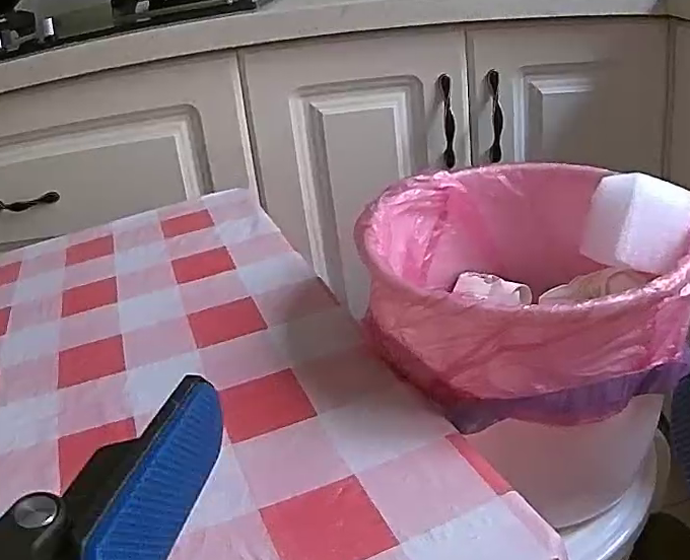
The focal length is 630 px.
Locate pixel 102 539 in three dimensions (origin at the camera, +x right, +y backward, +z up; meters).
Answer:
(-0.036, -0.081, -0.038)

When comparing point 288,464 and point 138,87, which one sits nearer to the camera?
point 288,464

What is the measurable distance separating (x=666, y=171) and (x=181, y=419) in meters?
0.89

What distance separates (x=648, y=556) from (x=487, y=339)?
16.89 inches

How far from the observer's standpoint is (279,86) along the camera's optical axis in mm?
776

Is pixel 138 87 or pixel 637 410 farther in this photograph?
pixel 138 87

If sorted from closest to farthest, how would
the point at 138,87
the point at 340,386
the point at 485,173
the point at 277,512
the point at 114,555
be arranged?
the point at 114,555 → the point at 277,512 → the point at 340,386 → the point at 485,173 → the point at 138,87

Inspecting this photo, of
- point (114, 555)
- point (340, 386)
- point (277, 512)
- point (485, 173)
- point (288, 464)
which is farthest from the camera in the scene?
point (485, 173)

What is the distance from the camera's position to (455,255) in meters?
0.53

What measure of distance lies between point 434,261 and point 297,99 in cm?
36.5

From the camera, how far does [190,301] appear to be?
20.52 inches

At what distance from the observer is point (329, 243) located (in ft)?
2.91

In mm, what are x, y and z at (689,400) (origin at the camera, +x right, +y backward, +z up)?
(62, -102, -24)

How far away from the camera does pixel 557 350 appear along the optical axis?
326 millimetres

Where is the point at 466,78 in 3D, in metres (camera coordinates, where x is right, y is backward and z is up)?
(0.154, -0.770, 0.261)

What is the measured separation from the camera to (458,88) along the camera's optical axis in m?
0.78

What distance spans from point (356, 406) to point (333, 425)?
21 millimetres

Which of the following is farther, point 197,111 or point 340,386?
point 197,111

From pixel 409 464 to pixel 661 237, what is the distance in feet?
0.71

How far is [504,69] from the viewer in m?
0.76

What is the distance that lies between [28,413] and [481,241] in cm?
39.2

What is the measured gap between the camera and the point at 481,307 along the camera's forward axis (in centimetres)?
32.7

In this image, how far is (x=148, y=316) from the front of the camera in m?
0.51
